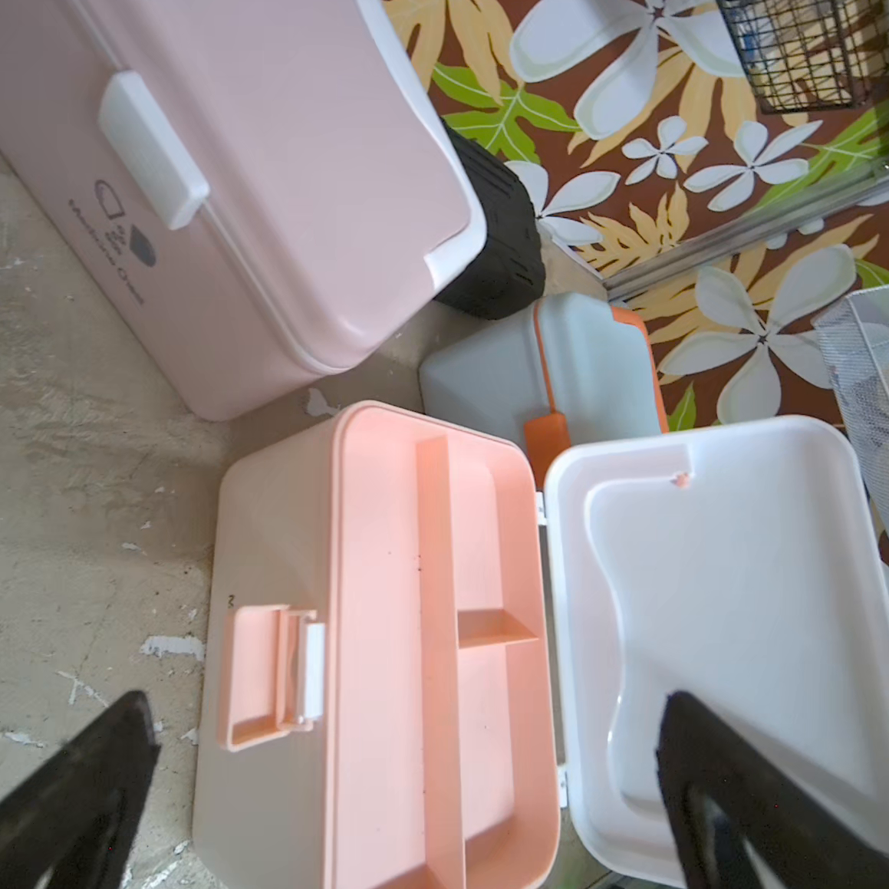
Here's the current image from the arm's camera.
**Question:** I need the distance from the fingertips to the thin divider located at (434, 451). (Unit: centimetres)
**Answer:** 19.7 cm

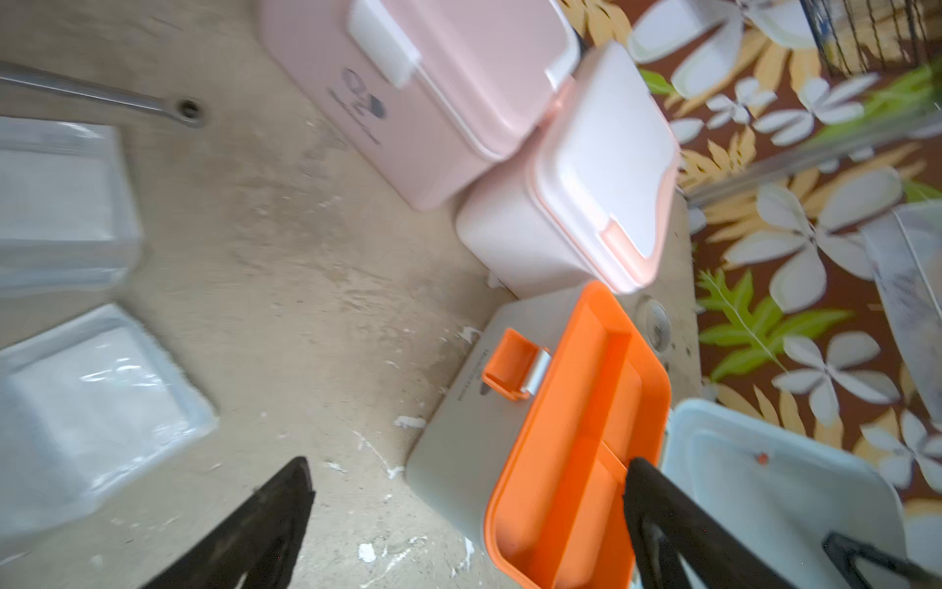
**Question:** I need the distance from the fingertips to the orange tray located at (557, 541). (Unit: centimetres)
**Answer:** 19.8 cm

